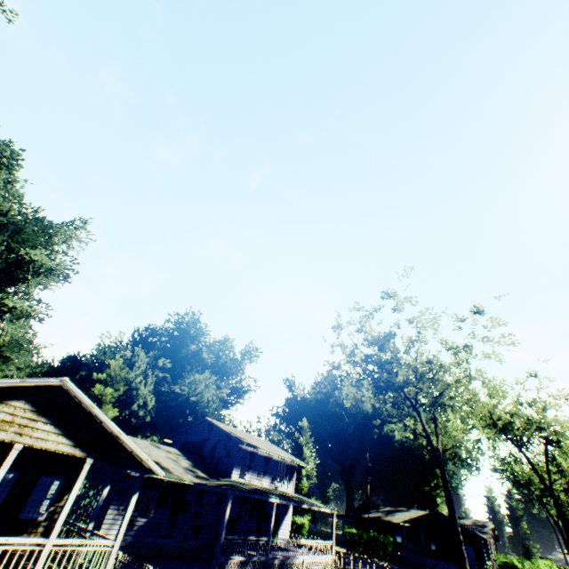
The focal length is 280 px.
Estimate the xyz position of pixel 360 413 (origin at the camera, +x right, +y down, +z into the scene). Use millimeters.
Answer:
(19421, 33050, 72688)

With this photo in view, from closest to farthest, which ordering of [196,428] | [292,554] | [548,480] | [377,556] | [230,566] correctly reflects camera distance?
1. [230,566]
2. [292,554]
3. [196,428]
4. [377,556]
5. [548,480]

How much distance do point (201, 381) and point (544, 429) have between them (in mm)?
50706

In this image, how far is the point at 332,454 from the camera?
73062 millimetres

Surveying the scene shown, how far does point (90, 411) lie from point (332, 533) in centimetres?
2715

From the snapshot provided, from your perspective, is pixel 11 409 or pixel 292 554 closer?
pixel 11 409

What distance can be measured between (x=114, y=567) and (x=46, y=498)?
4.52m

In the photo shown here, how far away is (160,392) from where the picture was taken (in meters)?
43.0

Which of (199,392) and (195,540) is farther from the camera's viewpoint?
(199,392)

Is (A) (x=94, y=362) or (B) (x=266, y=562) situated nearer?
(B) (x=266, y=562)

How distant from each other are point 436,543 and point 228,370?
41.7 meters

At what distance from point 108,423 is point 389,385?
23.4 metres

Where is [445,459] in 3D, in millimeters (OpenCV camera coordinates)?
(40979, 44366, 72250)

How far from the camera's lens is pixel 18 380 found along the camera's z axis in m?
9.65

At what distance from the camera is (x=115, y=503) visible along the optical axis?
1775 centimetres

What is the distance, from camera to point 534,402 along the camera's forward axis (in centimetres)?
4044

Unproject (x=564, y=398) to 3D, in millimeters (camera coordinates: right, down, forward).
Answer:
(49728, 20254, 50438)

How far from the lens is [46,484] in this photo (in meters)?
16.5

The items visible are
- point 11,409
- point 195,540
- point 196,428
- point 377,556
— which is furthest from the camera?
point 377,556

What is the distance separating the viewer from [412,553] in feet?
141

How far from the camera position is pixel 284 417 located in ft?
257

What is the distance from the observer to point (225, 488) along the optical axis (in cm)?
1930

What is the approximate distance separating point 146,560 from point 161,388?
2717 cm
